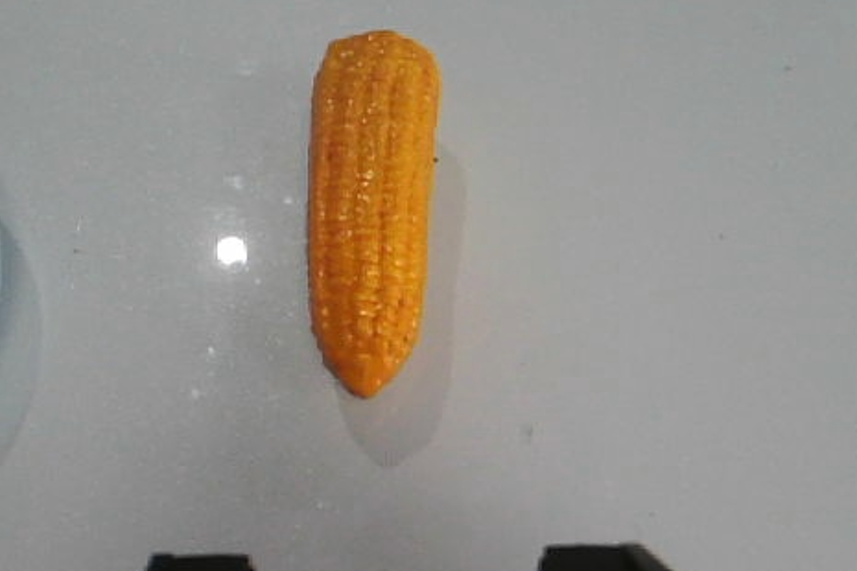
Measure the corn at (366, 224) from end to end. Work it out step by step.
Real span: about 13.1 cm
Endpoints: (354, 392), (381, 32)
Span in the image = sqrt((381 - 354)^2 + (392 - 32)^2) = 361 px
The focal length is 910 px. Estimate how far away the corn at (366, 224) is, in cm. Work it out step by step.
Depth = focal length * real span / span in the image = 910 * 13.1 / 361 = 33.0 cm
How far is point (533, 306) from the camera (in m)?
0.328
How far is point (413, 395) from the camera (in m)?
0.316
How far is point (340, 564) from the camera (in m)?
0.294
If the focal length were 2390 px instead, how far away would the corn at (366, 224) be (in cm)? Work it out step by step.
Depth = focal length * real span / span in the image = 2390 * 13.1 / 361 = 86.7 cm
